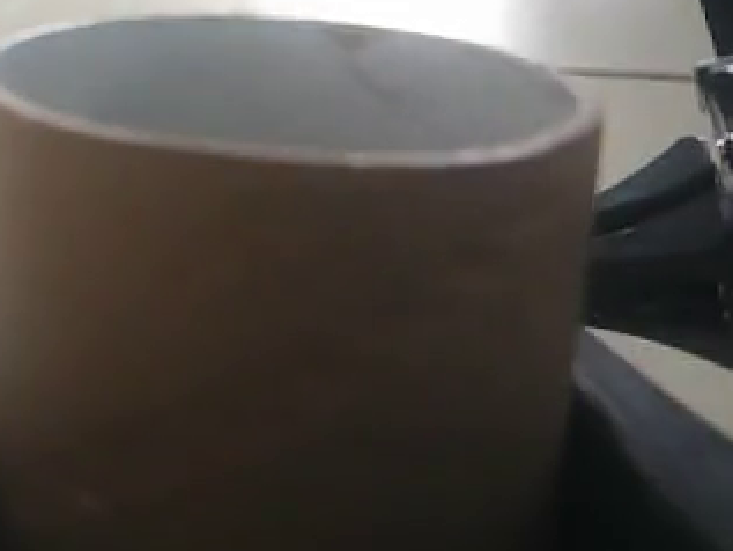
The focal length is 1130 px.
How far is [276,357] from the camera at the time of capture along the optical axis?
0.273ft

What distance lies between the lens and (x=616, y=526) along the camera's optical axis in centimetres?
9.6

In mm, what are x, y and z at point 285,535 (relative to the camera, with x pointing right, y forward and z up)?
(-6, 87, -19)

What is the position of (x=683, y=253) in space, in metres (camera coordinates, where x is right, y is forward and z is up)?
(0.089, 0.336, 0.007)

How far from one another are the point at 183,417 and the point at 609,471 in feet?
0.12

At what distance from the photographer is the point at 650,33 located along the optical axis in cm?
73.2

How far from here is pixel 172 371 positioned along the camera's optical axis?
8.4 cm

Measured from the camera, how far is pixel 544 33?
0.73 metres

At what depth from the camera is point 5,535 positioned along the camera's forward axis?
97 mm

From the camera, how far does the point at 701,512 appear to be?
0.281ft

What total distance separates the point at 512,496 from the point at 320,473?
0.02m

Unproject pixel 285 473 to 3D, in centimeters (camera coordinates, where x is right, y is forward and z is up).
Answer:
(-0.6, 8.6, -1.4)

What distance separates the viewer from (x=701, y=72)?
39.1 centimetres

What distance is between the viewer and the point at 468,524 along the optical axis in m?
0.08
